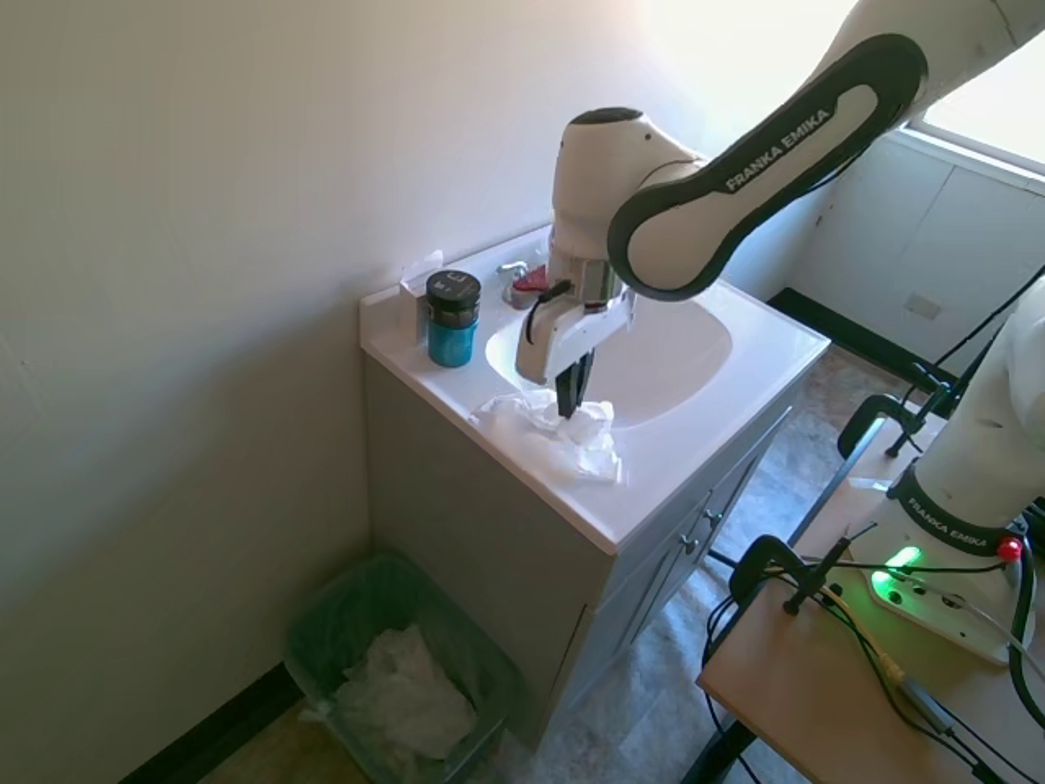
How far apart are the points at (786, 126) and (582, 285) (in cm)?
24.1
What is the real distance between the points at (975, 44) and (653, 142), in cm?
24.0
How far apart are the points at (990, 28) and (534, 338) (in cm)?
41.7
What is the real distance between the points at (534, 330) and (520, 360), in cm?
4.1
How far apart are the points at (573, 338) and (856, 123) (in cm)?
32.1
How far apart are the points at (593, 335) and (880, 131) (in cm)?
33.9
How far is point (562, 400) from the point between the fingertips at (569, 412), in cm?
2.5
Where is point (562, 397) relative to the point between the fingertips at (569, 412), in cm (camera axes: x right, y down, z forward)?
-0.9, -1.8, -2.2
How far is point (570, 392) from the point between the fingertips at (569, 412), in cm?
4.4
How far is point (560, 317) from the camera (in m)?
0.646
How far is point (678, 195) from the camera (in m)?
0.509
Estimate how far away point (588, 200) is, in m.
0.606
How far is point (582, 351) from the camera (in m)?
0.716
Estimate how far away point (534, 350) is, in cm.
65.1
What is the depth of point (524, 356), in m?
0.661
